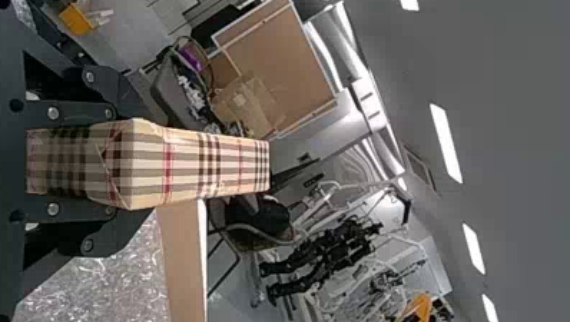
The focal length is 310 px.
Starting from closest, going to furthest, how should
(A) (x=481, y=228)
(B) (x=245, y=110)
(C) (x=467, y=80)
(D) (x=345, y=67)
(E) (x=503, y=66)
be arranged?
(B) (x=245, y=110) < (E) (x=503, y=66) < (C) (x=467, y=80) < (A) (x=481, y=228) < (D) (x=345, y=67)

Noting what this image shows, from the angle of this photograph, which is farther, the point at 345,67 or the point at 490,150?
the point at 345,67

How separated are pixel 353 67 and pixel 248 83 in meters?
3.47

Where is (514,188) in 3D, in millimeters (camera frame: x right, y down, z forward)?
(2322, 275, 3105)

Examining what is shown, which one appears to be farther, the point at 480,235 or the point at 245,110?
the point at 480,235

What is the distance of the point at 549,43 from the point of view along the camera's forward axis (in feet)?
6.65

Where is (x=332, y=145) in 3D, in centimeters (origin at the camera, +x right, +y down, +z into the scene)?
(79.8, -26.3, 518.9)

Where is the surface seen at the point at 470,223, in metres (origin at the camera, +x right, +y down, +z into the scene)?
(2.684, 0.914, 4.462)

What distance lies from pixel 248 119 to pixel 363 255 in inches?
76.88

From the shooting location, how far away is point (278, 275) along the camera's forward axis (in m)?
3.44

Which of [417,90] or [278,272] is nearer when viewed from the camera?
[278,272]

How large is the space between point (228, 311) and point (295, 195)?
9.080 feet

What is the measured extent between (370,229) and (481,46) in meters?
1.87

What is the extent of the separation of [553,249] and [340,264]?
2.07 metres

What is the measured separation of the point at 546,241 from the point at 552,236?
0.410 ft

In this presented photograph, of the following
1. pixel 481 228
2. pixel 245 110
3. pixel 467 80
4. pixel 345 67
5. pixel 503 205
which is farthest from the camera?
pixel 345 67

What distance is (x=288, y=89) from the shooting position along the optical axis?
370.4cm

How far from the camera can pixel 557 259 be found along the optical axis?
3024 mm

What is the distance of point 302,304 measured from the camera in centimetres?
386.8

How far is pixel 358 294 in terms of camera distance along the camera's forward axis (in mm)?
4579

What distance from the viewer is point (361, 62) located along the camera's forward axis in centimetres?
490.4

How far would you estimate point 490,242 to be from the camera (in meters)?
4.15

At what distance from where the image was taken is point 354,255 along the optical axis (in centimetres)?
308.8
